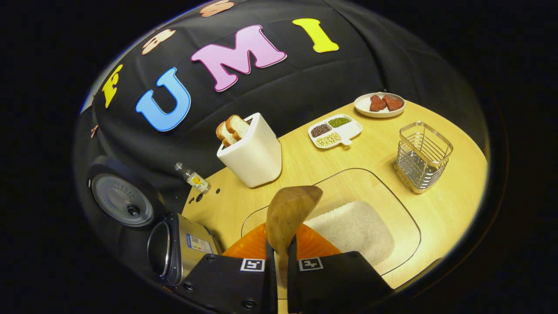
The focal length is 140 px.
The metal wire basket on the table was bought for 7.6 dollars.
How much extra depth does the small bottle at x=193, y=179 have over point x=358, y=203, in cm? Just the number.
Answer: 28.7
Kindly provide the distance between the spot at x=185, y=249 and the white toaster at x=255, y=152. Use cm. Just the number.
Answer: 28.9
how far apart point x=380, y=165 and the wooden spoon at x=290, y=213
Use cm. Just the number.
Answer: 27.8
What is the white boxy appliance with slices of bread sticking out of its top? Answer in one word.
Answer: Toaster
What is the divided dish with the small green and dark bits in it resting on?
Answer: The divided dish is resting on the wooden table.
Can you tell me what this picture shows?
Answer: A gripper with orange fingers holds a wooden utensil over a light wooden table set with a toaster, a divided dish, a plate of food and a wire basket, with colourful letters on a black cloth behind.
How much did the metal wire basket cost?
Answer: The metal wire basket cost 7.6 dollars.
